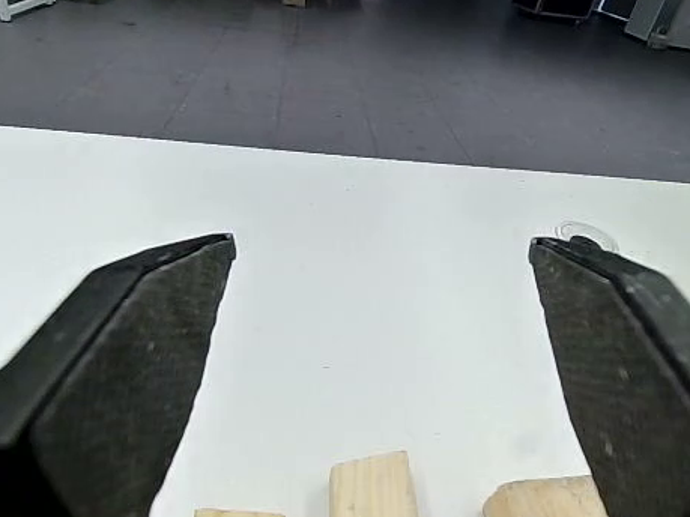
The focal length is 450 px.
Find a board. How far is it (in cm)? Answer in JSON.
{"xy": [373, 514], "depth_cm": 18.5}
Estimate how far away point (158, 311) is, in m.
0.070
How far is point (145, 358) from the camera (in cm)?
6.7
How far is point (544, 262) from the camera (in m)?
0.089
